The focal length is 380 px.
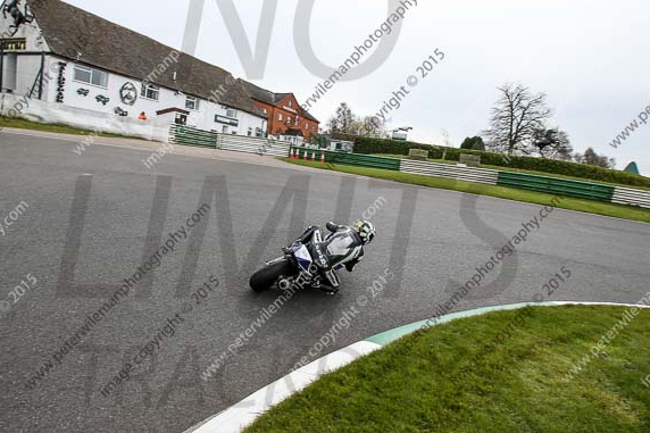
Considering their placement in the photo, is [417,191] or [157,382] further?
[417,191]

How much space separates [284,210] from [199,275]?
4158 mm

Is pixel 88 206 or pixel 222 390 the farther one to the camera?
pixel 88 206

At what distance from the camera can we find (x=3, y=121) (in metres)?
18.3

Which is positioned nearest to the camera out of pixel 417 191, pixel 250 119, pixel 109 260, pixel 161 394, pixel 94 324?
pixel 161 394

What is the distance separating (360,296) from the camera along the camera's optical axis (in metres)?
5.01

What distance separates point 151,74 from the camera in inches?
1272

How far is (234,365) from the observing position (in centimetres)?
319

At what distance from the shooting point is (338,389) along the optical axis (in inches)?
115

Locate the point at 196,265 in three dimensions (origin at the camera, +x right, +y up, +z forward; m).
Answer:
(-1.75, -0.65, 5.04)

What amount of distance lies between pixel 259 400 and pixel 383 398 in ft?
2.96

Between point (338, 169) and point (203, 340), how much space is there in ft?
69.1

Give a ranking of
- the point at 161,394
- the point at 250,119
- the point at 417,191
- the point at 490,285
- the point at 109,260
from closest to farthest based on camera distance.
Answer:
the point at 161,394
the point at 109,260
the point at 490,285
the point at 417,191
the point at 250,119

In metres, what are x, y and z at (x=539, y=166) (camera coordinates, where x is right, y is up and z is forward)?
(22.45, 5.38, 42.31)

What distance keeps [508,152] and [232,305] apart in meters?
55.7

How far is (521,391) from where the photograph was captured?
322 centimetres

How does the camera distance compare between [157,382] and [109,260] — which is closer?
[157,382]

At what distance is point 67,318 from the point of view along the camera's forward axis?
335 centimetres

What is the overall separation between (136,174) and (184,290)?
7328mm

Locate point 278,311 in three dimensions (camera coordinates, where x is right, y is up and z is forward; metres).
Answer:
(-0.53, -1.06, 4.27)

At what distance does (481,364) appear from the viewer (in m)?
3.54

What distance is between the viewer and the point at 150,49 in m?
34.3

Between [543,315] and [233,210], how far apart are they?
226 inches
